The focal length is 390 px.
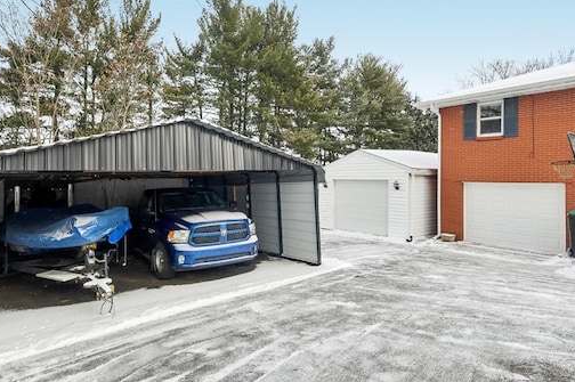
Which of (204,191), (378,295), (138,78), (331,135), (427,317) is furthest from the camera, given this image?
(331,135)

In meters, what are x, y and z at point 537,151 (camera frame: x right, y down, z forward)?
(7.19, -1.16, 11.28)

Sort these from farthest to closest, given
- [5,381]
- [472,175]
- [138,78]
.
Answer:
[138,78] → [472,175] → [5,381]

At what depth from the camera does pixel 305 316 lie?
5.93m

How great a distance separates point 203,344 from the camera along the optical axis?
489 centimetres

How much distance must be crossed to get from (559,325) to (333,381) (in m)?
3.70

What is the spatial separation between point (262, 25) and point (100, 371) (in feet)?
66.9

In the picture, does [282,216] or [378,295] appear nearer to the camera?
[378,295]

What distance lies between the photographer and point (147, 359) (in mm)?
4481

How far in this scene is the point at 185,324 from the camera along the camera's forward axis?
560 cm

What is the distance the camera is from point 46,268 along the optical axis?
22.7 feet

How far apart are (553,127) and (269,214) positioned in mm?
8339

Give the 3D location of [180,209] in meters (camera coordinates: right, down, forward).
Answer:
(-2.44, 0.41, 8.74)

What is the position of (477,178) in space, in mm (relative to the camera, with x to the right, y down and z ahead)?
(6079, -420, 12566)

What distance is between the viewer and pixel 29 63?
13.9 m

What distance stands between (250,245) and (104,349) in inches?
154

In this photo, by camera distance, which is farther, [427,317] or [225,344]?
[427,317]

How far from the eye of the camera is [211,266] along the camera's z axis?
25.5 feet

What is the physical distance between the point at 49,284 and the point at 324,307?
558 centimetres

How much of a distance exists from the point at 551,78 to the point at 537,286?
255 inches

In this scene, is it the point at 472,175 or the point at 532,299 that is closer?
the point at 532,299

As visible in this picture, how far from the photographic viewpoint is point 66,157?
19.3 feet

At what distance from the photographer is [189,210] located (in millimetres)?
8633
